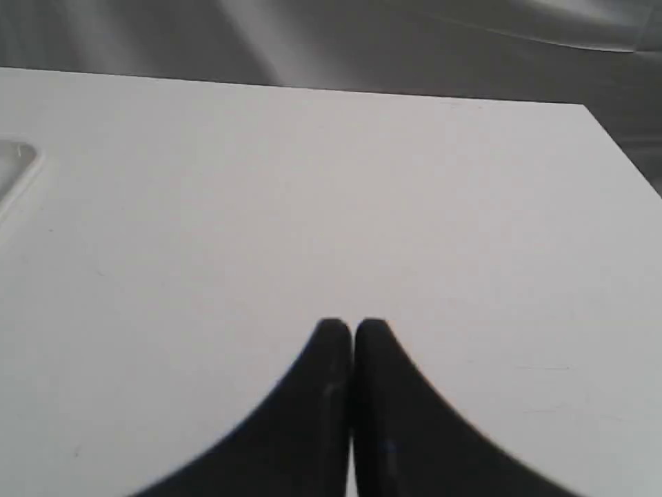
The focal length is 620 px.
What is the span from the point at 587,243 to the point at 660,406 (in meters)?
0.171

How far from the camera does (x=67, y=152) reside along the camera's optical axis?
0.517 m

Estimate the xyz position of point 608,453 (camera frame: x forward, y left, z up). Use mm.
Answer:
(327, -147, -108)

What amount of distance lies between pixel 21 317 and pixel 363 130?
1.224ft

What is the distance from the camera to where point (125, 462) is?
292 mm

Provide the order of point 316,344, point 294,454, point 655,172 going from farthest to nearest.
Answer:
point 655,172 → point 316,344 → point 294,454

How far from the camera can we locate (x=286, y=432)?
78mm

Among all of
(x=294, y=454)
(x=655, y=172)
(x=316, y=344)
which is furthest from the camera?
(x=655, y=172)

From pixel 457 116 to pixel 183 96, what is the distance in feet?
0.980

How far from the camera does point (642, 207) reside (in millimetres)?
560

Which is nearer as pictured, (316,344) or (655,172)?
(316,344)

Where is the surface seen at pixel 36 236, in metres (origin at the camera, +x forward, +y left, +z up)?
(0.422, 0.198, 0.008)

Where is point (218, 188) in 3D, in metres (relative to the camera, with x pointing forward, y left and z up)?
(0.501, 0.091, 0.049)

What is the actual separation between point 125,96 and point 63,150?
0.123m

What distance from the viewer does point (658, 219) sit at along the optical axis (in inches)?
21.56

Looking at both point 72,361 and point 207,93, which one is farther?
point 207,93

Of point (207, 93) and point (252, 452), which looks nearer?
point (252, 452)

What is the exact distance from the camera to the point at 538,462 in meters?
0.318

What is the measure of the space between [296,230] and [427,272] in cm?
10.2

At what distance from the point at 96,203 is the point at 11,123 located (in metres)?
0.153

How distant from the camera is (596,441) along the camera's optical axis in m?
0.333

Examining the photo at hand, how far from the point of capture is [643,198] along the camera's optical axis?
0.577 meters

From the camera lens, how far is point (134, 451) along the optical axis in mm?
297
